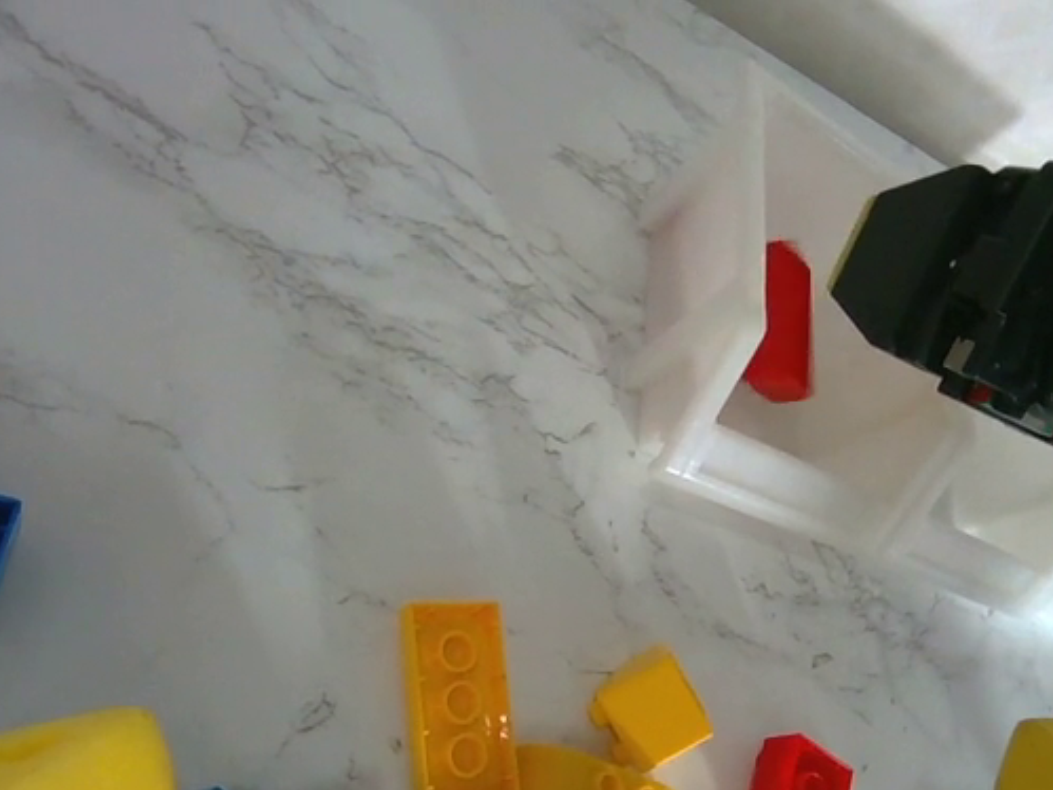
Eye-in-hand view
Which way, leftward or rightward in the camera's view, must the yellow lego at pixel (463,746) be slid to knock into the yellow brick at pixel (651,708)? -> rightward
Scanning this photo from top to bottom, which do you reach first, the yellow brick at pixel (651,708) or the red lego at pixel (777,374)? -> the red lego
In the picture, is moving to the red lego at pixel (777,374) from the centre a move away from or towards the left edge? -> away from
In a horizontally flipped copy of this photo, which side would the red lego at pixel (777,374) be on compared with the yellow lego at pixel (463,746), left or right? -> left
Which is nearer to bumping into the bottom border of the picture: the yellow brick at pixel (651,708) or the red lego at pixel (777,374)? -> the yellow brick
